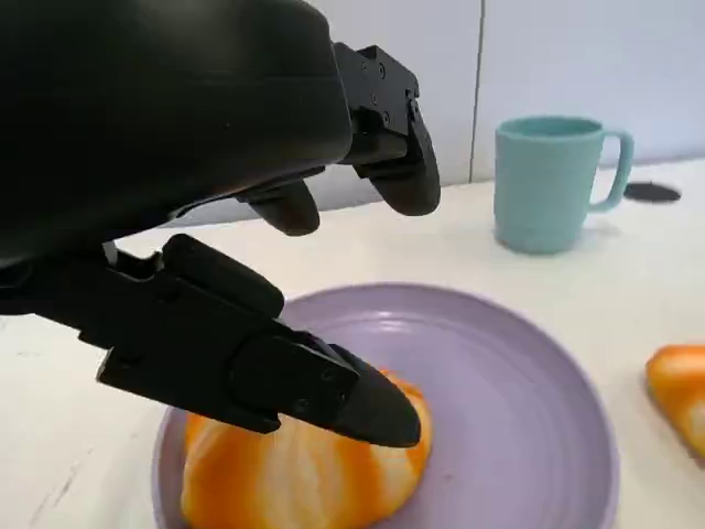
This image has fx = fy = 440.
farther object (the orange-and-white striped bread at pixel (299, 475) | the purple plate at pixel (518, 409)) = the purple plate
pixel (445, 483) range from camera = 192 millimetres
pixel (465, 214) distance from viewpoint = 437 millimetres
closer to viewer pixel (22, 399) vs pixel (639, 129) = pixel (22, 399)
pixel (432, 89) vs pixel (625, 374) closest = pixel (625, 374)
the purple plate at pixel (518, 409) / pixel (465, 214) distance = 254 millimetres
